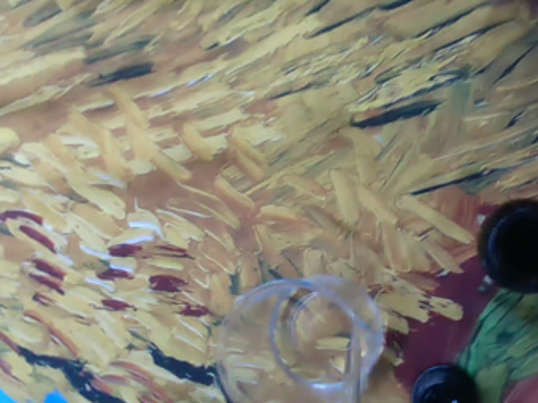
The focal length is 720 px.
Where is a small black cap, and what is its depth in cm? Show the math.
Position in the image: (443, 397)
Endpoints: (411, 398), (478, 398)
Apparent size = 478 - 411 = 67 px
Actual size: about 4.4 cm
Distance from the camera = focal length * actual size / apparent size = 720 * 4.4 / 67 = 47.3 cm
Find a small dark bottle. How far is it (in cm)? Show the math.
Position in the image: (524, 240)
Endpoints: (526, 200), (526, 292)
Apparent size = 292 - 200 = 92 px
Actual size: about 5.0 cm
Distance from the camera = focal length * actual size / apparent size = 720 * 5.0 / 92 = 39.1 cm
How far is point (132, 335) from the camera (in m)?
0.518
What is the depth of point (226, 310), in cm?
50.7
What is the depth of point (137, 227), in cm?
51.7
